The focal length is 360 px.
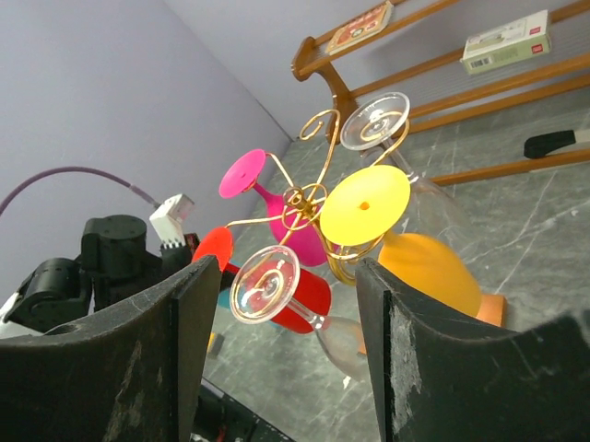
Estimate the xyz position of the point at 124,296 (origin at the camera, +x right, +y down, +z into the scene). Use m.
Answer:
(-0.216, 0.095, 0.440)

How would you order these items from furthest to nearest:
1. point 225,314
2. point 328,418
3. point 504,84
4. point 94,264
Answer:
point 225,314 > point 328,418 > point 504,84 > point 94,264

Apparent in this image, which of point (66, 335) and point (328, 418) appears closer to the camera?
point (66, 335)

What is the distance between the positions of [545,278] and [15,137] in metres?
0.941

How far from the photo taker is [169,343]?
0.297ft

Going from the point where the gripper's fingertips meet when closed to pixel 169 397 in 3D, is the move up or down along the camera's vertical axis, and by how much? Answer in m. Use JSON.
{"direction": "down", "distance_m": 0.028}

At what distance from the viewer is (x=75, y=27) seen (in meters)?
0.755

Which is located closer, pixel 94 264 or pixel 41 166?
pixel 94 264

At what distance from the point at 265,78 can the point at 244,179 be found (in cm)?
64.2

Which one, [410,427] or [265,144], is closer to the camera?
[410,427]

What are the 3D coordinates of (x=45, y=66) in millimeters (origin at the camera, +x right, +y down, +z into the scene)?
(-517, -306, 723)

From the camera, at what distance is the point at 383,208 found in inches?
10.34

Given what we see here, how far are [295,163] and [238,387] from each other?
0.618 meters

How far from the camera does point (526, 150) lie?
561 mm

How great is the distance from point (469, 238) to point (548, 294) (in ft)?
0.468

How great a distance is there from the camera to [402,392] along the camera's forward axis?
0.276ft

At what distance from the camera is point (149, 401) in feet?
0.258

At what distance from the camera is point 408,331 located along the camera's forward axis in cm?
7.9

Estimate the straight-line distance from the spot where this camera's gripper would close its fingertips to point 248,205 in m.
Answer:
0.938

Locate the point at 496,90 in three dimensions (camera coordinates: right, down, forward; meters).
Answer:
(0.284, -0.186, 0.524)

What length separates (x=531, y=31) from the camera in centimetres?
50.3

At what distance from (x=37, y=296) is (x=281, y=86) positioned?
2.542 ft

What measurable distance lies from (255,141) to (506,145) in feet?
2.222

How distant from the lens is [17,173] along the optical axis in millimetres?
698

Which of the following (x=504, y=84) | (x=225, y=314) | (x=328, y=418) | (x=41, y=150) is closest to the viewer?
(x=504, y=84)

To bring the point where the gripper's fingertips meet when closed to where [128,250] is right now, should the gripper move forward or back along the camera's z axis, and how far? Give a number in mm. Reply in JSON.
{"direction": "forward", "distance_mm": 273}

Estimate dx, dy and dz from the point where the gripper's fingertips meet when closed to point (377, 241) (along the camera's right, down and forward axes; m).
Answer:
(0.056, -0.001, 0.104)
